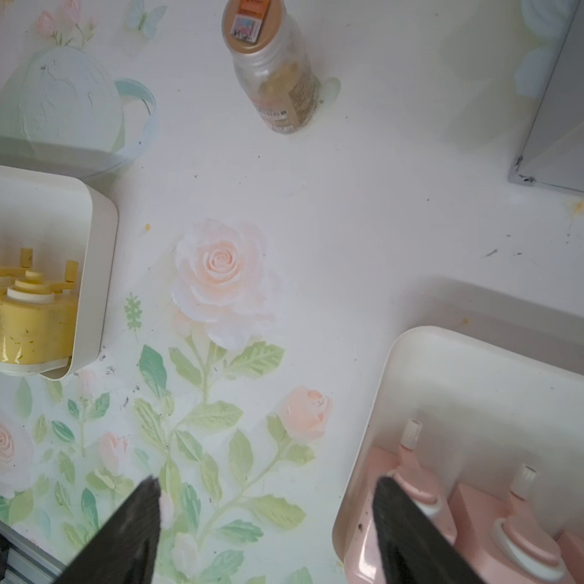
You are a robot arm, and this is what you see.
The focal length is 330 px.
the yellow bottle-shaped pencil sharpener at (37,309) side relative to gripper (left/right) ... Left.
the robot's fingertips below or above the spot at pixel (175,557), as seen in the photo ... Above.
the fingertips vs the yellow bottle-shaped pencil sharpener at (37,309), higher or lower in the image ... Lower.
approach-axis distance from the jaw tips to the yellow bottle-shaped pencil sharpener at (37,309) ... 190 millimetres.
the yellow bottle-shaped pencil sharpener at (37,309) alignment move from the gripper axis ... 203 millimetres to the left and 43 millimetres down.
